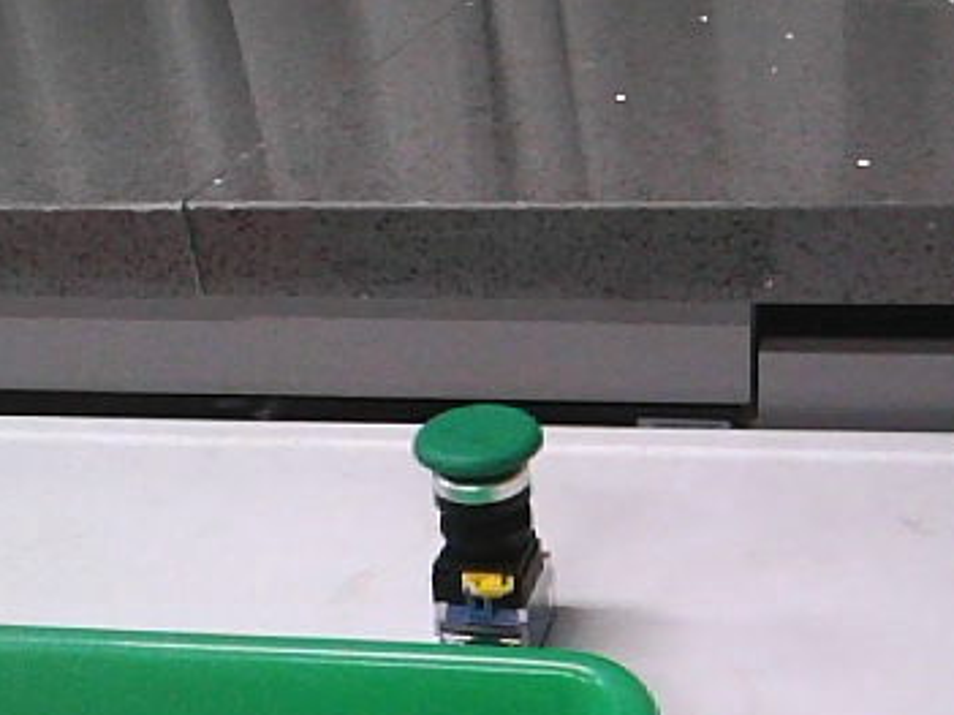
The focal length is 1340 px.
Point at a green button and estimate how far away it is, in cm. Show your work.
Location: (485, 441)
Edge pixels: (417, 443), (542, 443)
Apparent span = 542 - 417 = 125 px
True span ≈ 3.6 cm
Distance from the camera = focal length × true span / apparent span = 1340 × 3.6 / 125 = 38.6 cm
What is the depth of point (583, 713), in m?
0.37
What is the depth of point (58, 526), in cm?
51.3
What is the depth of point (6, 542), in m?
0.51
